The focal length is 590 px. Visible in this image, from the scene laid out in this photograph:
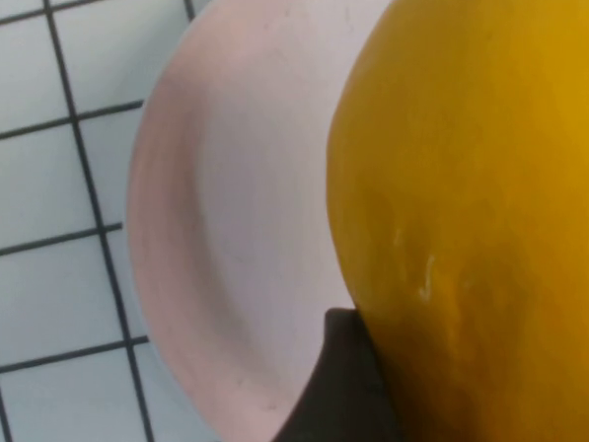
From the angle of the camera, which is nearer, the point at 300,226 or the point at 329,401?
the point at 329,401

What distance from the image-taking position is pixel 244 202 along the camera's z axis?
0.197 metres

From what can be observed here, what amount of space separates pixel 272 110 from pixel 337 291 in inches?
2.52

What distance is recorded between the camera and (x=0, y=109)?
8.26 inches

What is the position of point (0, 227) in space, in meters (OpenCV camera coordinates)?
(-0.101, 0.002, 0.206)

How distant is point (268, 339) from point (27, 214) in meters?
0.094

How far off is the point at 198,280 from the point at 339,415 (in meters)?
0.125

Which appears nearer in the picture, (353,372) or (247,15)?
(353,372)

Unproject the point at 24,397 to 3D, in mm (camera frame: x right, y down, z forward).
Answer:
(-91, 60, 201)

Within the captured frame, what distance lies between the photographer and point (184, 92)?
0.191m

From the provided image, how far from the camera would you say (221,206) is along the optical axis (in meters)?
0.197

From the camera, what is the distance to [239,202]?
197mm

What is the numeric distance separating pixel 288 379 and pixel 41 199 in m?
0.104

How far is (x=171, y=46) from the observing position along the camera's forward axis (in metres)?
0.207

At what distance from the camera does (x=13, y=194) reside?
0.207m

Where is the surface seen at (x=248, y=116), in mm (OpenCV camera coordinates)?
(-15, -35, 199)

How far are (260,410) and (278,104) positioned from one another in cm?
9.9

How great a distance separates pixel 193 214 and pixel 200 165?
17mm

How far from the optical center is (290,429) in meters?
0.070

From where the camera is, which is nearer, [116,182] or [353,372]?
[353,372]

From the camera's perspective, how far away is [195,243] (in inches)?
7.64
